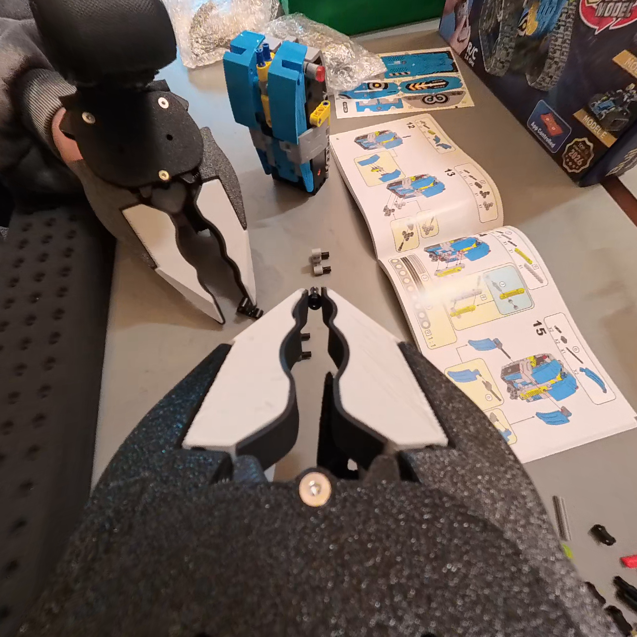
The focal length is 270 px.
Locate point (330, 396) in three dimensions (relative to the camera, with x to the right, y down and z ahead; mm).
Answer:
(9, 61, 209)

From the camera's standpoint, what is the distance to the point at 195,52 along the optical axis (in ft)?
1.248

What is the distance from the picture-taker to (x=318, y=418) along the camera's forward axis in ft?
0.672

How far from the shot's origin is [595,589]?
0.511 feet

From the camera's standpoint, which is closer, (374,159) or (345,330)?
(345,330)

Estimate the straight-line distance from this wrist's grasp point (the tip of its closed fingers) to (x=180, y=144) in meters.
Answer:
0.141

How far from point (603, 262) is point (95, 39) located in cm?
37.0

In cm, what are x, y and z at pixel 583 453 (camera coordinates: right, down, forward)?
(18.5, 9.4, 18.7)

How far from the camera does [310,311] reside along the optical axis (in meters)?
0.238

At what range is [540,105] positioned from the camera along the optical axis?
282mm

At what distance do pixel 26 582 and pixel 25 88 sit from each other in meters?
0.356

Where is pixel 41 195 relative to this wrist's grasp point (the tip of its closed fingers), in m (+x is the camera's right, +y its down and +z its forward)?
(-0.298, -0.117, 0.136)

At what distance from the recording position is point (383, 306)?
0.778ft

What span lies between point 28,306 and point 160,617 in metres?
0.302

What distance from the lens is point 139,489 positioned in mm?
55

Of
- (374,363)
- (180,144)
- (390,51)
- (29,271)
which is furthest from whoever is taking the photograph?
(390,51)

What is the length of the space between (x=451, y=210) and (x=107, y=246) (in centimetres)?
33.8

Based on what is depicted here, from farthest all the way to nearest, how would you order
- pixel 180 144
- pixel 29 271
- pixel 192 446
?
pixel 29 271, pixel 180 144, pixel 192 446

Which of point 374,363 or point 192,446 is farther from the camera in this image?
point 374,363

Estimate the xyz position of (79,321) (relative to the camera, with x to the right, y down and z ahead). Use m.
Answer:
(-0.202, 0.003, 0.226)

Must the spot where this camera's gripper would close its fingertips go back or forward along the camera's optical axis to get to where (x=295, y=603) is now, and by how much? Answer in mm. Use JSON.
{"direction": "back", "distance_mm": 113}

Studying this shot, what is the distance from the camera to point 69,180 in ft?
0.898

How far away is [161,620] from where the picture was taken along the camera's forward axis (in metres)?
0.037

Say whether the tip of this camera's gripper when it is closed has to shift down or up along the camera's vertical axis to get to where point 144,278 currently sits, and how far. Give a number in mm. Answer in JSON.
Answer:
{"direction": "up", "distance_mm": 24}

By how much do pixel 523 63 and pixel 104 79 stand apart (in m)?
0.394

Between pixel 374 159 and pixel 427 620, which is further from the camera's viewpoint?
pixel 374 159

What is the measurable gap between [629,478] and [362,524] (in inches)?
9.92
